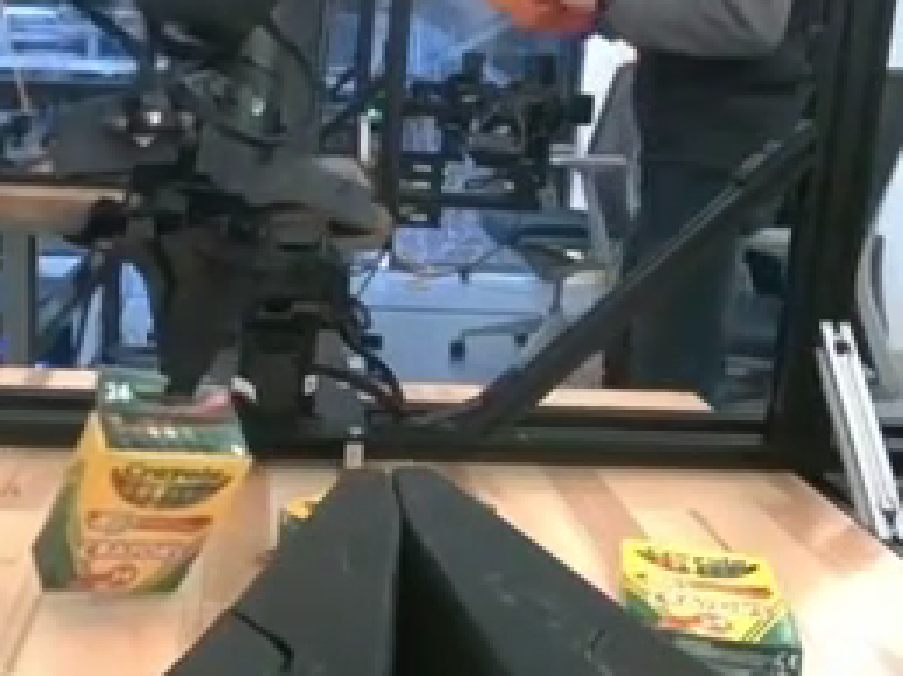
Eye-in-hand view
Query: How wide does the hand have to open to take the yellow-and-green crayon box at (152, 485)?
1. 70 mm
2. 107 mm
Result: 1.
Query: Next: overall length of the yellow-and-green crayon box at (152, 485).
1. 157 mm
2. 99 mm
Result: 2.
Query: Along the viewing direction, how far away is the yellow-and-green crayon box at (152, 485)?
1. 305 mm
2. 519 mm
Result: 2.
